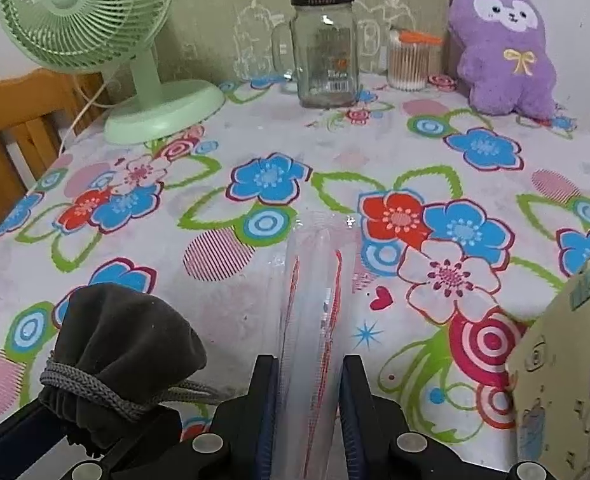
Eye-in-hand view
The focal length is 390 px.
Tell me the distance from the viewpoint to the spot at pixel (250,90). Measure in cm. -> 52.6 cm
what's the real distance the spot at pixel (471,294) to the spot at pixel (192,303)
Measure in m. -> 0.178 m
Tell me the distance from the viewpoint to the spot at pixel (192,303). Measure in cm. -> 24.7 cm
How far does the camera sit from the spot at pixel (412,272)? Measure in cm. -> 24.6 cm
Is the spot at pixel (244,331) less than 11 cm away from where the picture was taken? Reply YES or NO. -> NO
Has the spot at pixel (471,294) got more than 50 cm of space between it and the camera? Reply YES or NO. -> NO
